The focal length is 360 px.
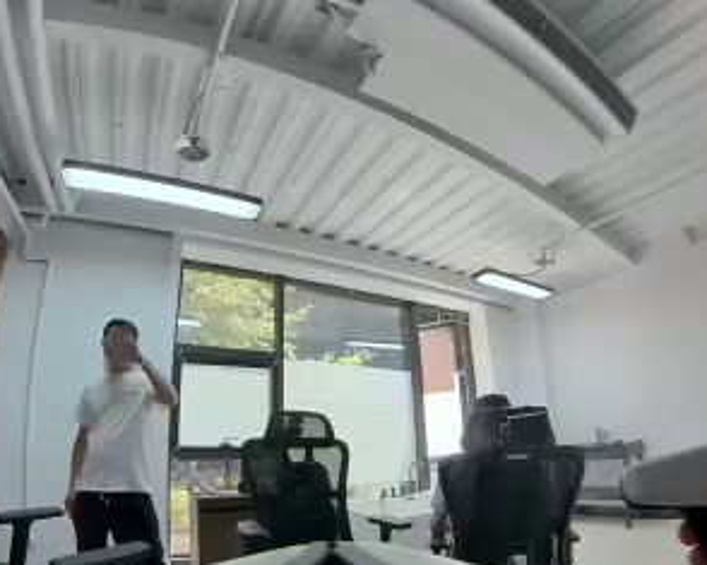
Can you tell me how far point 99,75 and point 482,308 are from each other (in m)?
4.332

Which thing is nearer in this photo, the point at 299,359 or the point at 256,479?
the point at 256,479

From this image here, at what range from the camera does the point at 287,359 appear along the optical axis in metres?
3.250

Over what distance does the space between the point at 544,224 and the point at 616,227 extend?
81.3 centimetres

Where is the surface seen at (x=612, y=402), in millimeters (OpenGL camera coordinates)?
(2961, -1237, -3528)

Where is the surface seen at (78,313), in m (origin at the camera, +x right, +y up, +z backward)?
(-1.993, -0.156, -2.220)

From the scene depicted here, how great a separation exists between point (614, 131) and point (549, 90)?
0.517 metres

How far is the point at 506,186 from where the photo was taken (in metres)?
2.536

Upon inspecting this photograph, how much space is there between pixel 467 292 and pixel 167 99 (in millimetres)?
3578

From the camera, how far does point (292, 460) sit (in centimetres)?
150.9

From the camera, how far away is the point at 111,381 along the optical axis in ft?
5.011

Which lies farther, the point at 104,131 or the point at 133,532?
the point at 104,131

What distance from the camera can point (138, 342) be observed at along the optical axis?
1623mm

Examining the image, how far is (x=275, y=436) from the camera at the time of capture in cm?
155.1

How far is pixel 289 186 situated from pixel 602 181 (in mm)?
2513

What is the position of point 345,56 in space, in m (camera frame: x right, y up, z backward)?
(-0.028, 1.192, -1.819)

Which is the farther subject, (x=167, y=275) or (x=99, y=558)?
(x=167, y=275)

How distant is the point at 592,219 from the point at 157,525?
4.077 m

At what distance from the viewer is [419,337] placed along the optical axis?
412.7cm

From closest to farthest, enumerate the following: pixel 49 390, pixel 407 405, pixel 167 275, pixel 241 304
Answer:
pixel 49 390 < pixel 167 275 < pixel 241 304 < pixel 407 405

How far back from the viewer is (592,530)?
2.763 meters

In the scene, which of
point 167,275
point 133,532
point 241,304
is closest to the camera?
point 133,532

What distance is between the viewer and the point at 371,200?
3.016 metres
